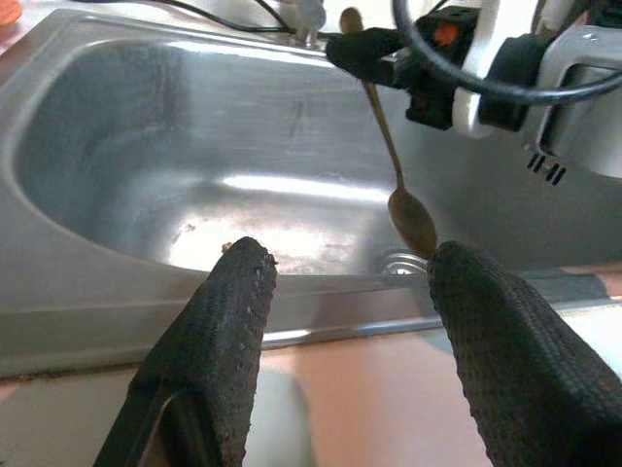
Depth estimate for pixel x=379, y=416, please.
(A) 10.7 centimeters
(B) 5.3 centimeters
(A) 10.7 centimeters
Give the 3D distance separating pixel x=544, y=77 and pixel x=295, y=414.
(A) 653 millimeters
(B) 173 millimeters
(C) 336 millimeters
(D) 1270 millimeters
(B) 173 millimeters
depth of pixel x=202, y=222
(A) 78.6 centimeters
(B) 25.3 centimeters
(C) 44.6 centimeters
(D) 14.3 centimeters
(C) 44.6 centimeters
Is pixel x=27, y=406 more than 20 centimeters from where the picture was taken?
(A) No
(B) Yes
(A) No
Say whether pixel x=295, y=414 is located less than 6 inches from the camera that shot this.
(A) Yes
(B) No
(A) Yes
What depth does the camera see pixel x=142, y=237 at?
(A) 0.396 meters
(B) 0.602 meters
(A) 0.396 meters
